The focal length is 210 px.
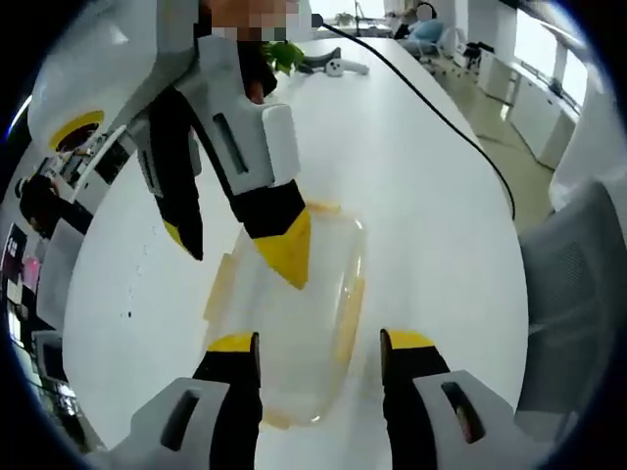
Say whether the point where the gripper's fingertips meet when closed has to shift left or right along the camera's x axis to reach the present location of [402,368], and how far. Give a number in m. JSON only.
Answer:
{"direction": "right", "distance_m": 0.034}

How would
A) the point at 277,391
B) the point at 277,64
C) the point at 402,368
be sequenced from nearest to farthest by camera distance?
the point at 402,368, the point at 277,391, the point at 277,64

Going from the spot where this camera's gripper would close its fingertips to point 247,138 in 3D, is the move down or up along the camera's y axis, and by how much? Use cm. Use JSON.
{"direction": "up", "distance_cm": 8.4}

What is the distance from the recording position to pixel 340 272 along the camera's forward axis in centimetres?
22.1

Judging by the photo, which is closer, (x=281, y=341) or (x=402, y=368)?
(x=402, y=368)

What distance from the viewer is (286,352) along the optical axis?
0.188 m

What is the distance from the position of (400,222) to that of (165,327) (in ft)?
1.146

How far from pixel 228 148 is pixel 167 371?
30.4 cm

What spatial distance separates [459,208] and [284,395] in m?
0.309

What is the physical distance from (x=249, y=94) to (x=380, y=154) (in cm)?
27.4

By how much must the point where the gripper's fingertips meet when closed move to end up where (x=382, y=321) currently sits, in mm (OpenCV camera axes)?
(66, 35, 65)

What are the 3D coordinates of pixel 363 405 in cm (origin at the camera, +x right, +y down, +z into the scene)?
(4.4, 16.5, 14.9)

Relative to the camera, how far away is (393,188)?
263 millimetres

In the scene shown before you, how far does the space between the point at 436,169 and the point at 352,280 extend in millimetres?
213

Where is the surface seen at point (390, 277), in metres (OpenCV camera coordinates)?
(0.076, 0.044, 0.209)

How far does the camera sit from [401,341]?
0.082m

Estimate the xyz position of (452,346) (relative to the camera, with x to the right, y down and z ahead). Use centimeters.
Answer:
(13.8, 11.4, 16.1)

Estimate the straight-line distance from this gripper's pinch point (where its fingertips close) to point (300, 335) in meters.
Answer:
0.089

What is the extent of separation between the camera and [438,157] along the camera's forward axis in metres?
0.281

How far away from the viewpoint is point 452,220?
227mm

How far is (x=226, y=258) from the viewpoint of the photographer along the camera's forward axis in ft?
0.826

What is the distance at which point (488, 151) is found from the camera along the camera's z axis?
1307mm

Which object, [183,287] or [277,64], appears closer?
[183,287]

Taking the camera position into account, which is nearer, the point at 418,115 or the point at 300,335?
the point at 300,335

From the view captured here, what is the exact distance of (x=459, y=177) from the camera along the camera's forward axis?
0.839 feet

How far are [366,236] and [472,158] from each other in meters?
0.256

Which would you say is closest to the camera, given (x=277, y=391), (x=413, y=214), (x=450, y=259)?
(x=277, y=391)
